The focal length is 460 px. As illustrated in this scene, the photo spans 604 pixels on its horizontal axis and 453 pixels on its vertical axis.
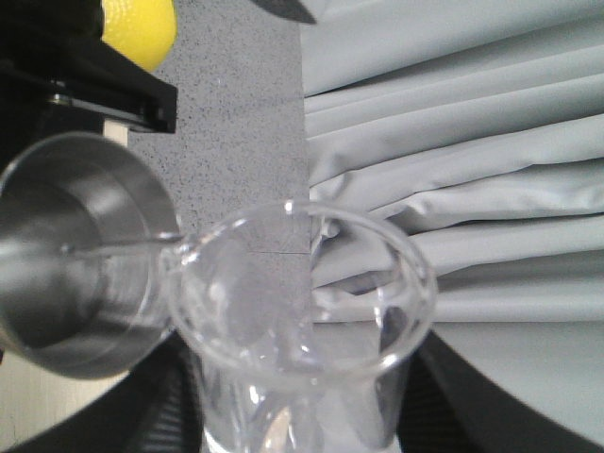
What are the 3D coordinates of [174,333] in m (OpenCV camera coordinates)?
(-0.028, 0.025, 0.099)

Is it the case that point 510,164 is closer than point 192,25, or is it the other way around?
point 192,25

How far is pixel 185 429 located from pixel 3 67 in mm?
95

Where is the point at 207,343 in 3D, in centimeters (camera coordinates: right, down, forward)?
(-1.8, 2.4, 8.7)

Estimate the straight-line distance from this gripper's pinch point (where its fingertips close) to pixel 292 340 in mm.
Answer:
7

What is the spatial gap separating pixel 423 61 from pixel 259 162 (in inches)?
9.86

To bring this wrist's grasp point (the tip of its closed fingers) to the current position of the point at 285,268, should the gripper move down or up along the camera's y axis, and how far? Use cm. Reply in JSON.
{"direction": "up", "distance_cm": 2.0}

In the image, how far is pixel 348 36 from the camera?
0.589 meters

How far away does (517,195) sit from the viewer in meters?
0.474

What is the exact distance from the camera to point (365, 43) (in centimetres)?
57.7

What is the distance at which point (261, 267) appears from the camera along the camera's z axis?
0.330ft

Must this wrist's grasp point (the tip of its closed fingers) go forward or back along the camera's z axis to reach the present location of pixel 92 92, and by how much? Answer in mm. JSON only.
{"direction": "forward", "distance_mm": 30}

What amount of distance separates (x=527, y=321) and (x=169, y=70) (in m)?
0.415

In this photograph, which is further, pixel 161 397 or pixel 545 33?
pixel 545 33

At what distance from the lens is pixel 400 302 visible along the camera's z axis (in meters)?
0.092

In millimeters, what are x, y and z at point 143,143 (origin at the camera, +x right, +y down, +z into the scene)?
(-112, -51, 323)

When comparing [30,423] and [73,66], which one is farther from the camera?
[30,423]

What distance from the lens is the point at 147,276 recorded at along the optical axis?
0.107 meters

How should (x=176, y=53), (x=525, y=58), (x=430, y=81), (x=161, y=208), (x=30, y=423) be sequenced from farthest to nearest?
(x=430, y=81), (x=525, y=58), (x=176, y=53), (x=30, y=423), (x=161, y=208)

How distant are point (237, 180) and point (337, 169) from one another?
0.191 m

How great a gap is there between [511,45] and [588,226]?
0.738 ft

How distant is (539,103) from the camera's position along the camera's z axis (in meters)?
0.483

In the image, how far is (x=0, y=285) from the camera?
95 mm

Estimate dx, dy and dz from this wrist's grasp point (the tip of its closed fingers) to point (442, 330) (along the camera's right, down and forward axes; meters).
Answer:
(0.163, 0.105, 0.438)

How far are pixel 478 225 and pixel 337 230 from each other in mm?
442

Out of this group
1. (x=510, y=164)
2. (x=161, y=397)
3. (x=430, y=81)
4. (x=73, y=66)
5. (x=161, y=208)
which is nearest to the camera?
(x=161, y=397)

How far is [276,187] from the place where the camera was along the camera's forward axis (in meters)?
0.504
